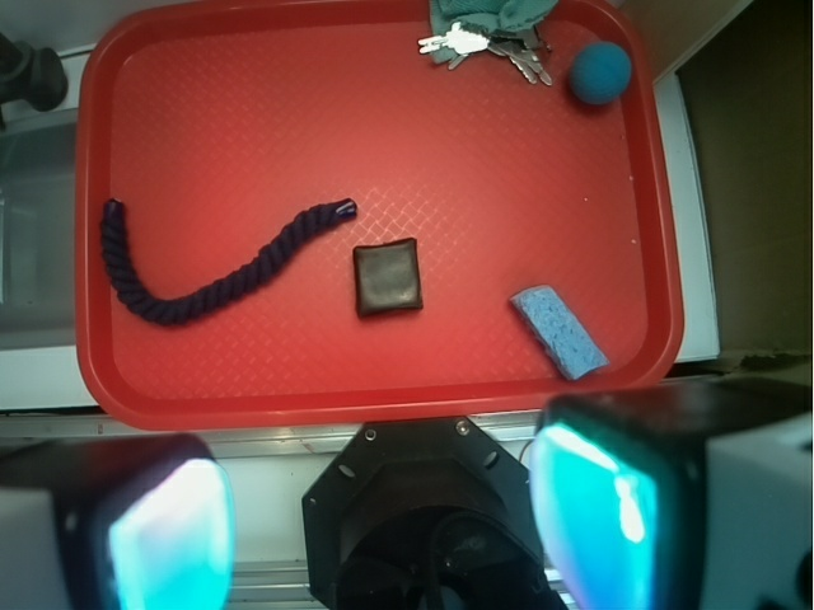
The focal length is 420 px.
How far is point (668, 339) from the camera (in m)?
0.277
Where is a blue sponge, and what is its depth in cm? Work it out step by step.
Pixel: (575, 352)
Endpoints: (530, 289), (588, 371)
Span in pixels = √((588 - 530)² + (371 - 289)²) = 100 px
Real span ≈ 6.7 cm
Depth = focal length · real span / span in pixels = 420 · 6.7 / 100 = 28.1 cm
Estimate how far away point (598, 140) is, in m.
0.302
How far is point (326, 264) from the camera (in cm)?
29.2
